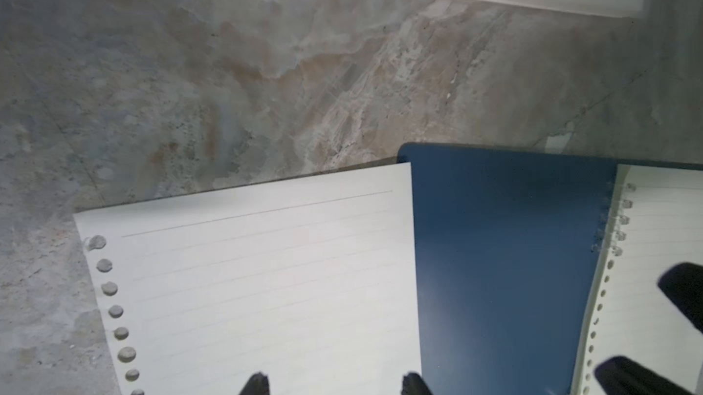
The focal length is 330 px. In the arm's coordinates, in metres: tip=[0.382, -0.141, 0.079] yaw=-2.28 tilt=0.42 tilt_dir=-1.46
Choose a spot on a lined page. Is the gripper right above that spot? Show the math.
Lined page: pixel (263, 277)
Spot straight below the gripper: (293, 283)
Gap right in the picture ≈ -0.014 m
Gap up in the picture ≈ 0.005 m
Picture right, in the arm's axes = (cos(yaw), sin(yaw)) = (cos(-2.28), sin(-2.28)) = (-0.651, -0.759)
Picture up, in the arm's axes = (-sin(yaw), cos(yaw)) = (0.759, -0.651)
Move = gap right × picture right + gap up × picture up = -0.014 × (-0.651, -0.759) + 0.005 × (0.759, -0.651) = (0.013, 0.007) m
New position = tip + move = (0.382, -0.141) + (0.013, 0.007) = (0.395, -0.134) m
Distance to move = √(0.013² + 0.007²) = 0.015 m
Lined up (within 0.02 m)? 0.015 < 0.02, so yes
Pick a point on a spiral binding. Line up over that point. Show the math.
Spiral binding: pixel (612, 235)
Spot straight below the gripper: (293, 283)
Gap right in the picture ≈ 0.215 m
Gap up in the picture ≈ 0.006 m
Picture right, in the arm's axes = (cos(yaw), sin(yaw)) = (cos(-2.28), sin(-2.28)) = (-0.651, -0.759)
Picture up, in the arm's axes = (-sin(yaw), cos(yaw)) = (0.759, -0.651)
Move = gap right × picture right + gap up × picture up = 0.215 × (-0.651, -0.759) + 0.006 × (0.759, -0.651) = (-0.135, -0.167) m
New position = tip + move = (0.382, -0.141) + (-0.135, -0.167) = (0.247, -0.308) m
Distance to move = √((-0.135)² + (-0.167)²) = 0.215 m
Already lined up (within 0.02 m)? 0.215 ≥ 0.02, so no
